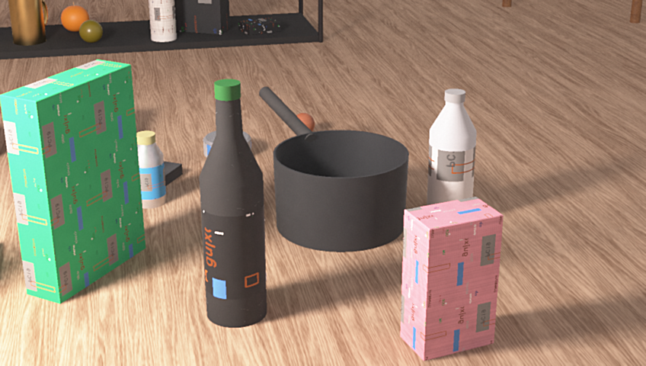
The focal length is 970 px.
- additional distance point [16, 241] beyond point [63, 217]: 0.20 meters.
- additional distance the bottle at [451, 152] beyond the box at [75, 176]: 0.19 meters.
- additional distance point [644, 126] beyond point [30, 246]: 0.65 meters.
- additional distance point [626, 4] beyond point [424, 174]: 1.25 meters.
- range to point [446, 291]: 1.09 meters.
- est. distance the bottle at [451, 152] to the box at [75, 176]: 0.54 meters.
